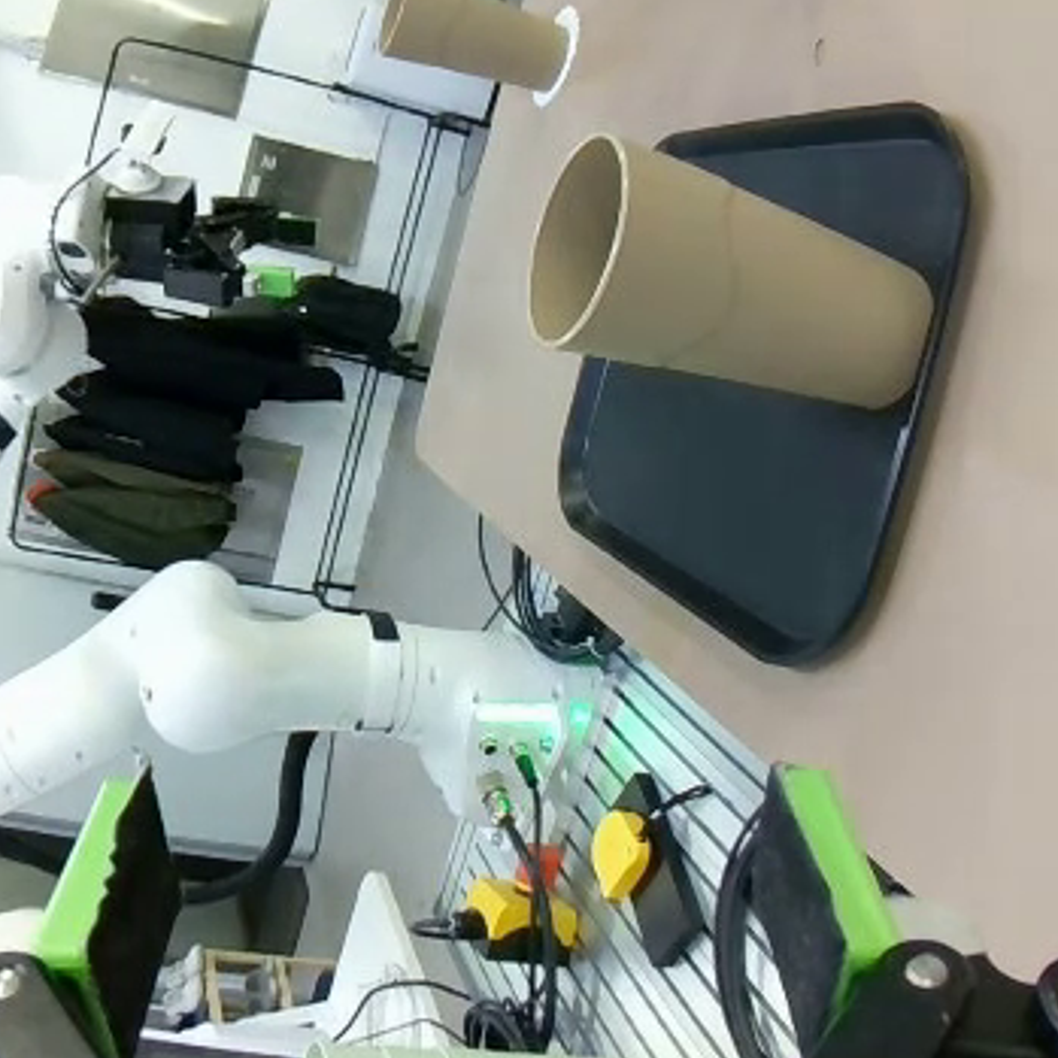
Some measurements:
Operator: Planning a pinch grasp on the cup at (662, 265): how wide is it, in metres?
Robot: Maybe 0.073 m.
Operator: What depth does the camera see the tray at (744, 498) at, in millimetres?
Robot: About 553 mm from the camera.
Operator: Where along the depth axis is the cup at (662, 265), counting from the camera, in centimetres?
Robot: Roughly 38.1 cm.
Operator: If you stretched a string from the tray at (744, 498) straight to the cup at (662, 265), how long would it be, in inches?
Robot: I get 8.2 in.
